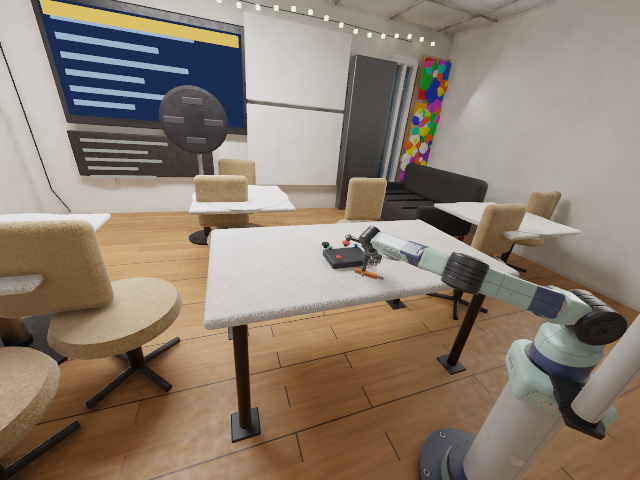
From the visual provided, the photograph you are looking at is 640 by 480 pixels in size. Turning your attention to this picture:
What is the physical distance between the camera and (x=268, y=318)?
946 mm

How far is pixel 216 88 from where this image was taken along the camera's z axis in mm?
3379

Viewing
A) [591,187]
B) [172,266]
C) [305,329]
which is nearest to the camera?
[305,329]

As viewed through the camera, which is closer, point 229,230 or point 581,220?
point 229,230

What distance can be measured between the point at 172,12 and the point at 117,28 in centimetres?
62.6

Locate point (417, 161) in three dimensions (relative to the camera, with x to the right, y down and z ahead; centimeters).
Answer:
(186.6, -150.2, 488.6)

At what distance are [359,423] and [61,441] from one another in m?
1.40

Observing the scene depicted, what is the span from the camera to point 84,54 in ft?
9.37

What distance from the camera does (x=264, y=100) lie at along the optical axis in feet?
11.93

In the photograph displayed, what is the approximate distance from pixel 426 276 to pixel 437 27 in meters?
4.72

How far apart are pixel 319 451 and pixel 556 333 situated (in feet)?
3.67

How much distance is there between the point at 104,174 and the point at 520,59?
5.71 m

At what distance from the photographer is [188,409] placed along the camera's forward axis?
1.35 m

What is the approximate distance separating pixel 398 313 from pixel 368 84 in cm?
352.3

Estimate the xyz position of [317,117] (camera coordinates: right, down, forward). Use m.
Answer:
(-0.039, -1.903, 3.967)

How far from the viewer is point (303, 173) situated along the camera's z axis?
4264 millimetres

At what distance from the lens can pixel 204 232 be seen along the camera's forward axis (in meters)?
3.17

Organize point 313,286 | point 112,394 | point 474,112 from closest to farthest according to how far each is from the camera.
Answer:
point 313,286
point 112,394
point 474,112

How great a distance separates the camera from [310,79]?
3.72 meters

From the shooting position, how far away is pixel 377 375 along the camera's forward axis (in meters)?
1.63

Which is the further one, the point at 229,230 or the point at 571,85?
the point at 571,85

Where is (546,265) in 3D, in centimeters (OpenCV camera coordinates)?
(287.0, 32.3, 323.6)

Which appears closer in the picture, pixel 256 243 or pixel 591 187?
pixel 256 243
